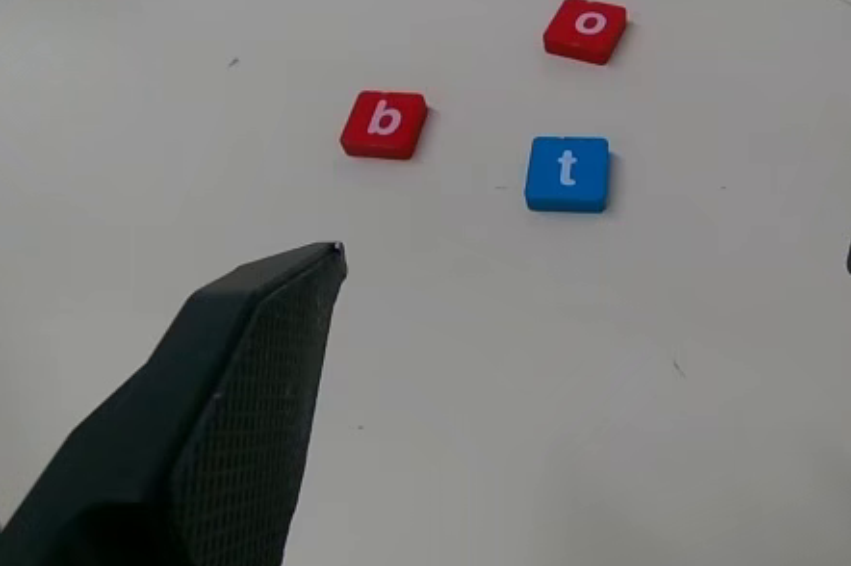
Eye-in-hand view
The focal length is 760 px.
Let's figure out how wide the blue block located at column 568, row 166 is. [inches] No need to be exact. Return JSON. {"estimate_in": 1}
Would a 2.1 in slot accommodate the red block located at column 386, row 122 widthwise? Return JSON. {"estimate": true}
